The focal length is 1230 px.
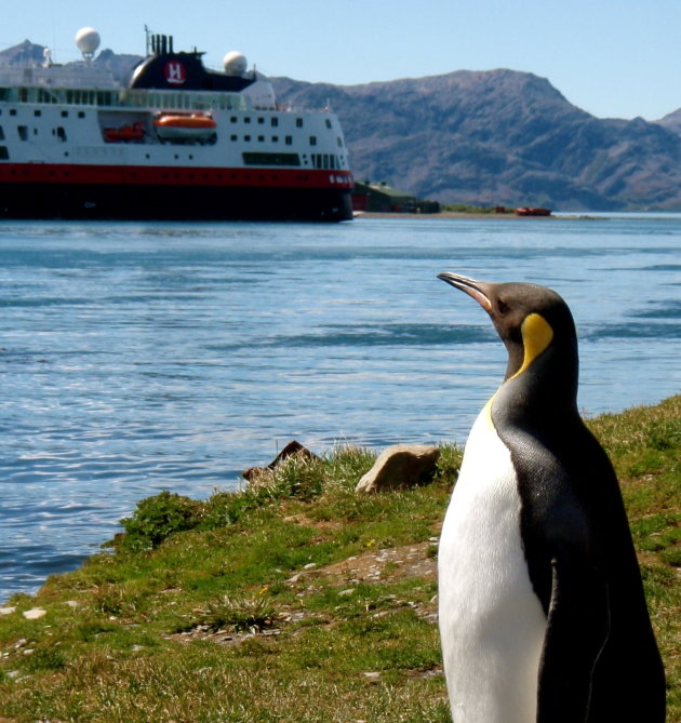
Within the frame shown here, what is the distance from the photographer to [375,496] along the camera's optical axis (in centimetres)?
1016

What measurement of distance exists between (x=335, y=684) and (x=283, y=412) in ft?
38.1

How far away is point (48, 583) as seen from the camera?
31.6 ft

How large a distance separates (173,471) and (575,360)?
10570 millimetres

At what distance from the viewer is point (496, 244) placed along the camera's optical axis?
74562 mm

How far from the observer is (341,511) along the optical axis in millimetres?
10000

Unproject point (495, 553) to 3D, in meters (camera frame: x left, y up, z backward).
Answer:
(-0.51, -0.63, -4.01)

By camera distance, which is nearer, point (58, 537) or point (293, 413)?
point (58, 537)

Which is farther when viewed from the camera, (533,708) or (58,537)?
(58,537)

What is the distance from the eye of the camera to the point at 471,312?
34844 millimetres

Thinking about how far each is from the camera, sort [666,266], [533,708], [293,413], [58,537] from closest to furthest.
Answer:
[533,708] → [58,537] → [293,413] → [666,266]

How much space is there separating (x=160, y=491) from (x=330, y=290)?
27.0 m

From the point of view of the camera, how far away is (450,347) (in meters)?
26.1

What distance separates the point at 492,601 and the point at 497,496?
1.17 feet

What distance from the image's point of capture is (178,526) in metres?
10.7

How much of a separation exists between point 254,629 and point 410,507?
2.40 meters

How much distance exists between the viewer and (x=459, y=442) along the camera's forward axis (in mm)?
14852

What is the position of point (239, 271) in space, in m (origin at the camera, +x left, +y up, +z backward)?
(3.87, 3.44, -47.03)

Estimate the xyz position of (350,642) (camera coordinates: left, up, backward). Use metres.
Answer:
(-0.06, -1.64, -7.15)

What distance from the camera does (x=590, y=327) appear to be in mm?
29953

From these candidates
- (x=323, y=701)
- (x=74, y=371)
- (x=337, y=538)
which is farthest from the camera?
(x=74, y=371)

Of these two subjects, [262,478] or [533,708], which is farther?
[262,478]

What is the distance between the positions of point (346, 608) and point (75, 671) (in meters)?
1.77
